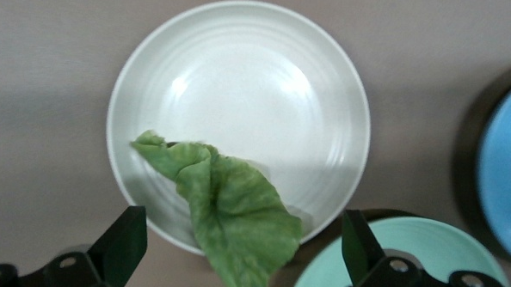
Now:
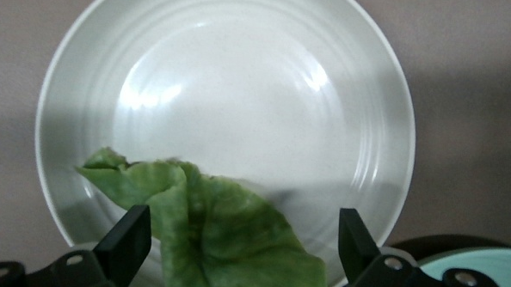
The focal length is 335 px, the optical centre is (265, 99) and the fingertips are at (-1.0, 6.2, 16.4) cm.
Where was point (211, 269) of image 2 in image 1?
[224, 219]
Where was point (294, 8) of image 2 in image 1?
[296, 43]
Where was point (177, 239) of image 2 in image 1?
[203, 197]
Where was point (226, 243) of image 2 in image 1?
[235, 203]
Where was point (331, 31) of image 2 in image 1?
[320, 61]
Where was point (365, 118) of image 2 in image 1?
[337, 123]
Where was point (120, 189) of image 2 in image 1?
[160, 160]
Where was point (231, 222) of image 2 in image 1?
[239, 188]
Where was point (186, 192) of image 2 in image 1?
[210, 166]
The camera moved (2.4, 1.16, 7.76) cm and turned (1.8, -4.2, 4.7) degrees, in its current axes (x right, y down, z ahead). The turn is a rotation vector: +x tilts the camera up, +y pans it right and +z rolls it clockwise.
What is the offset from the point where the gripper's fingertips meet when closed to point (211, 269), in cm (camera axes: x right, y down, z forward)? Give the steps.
Same point in image 1: (224, 219)
Lens distortion: small
Without the rotation = (224, 219) rotated by (-1.8, 4.2, -4.7) degrees = (259, 232)
Parallax in x = 259 − 211 = 48 px
Pixels from centre = 259 − 265 = -6 px
Depth = (focal length × move right − pixels from centre × move ahead) / parallax = (335 × 2.4 − (-6) × 7.76) / 48 = (804 − (-46.56)) / 48 = 850.56 / 48 = 17.7 cm
Right of the camera = (x − centre x) × depth / focal length = (211 − 265) × 17.7 / 335 = -2.9 cm
Down from the camera = (y − centre y) × depth / focal length = (269 − 99) × 17.7 / 335 = 9.0 cm
Offset = (right, down, depth) − fingertips = (-2.9, 9.0, 17.7) − (-1.0, 6.2, 16.4) = (-1.9, 2.8, 1.3) cm
Between the fingers? no
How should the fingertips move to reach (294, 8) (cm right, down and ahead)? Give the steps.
Same point in image 1: (296, 43)
Lens distortion: small
Without the rotation = (296, 43) rotated by (-1.8, 4.2, -4.7) degrees = (316, 50)
Parallax in y = 50 − 8 = 42 px
Pixels from centre = 50 − 99 = -49 px
Depth = (focal length × move down − pixels from centre × move ahead) / parallax = (335 × 1.16 − (-49) × 7.76) / 42 = (388.6 − (-380.24)) / 42 = 768.84 / 42 = 18.3 cm
Right of the camera = (x − centre x) × depth / focal length = (294 − 265) × 18.3 / 335 = 1.6 cm
Down from the camera = (y − centre y) × depth / focal length = (8 − 99) × 18.3 / 335 = -5.0 cm
Offset = (right, down, depth) − fingertips = (1.6, -5.0, 18.3) − (-1.0, 6.2, 16.4) = (2.6, -11.2, 1.9) cm
Between the fingers? no
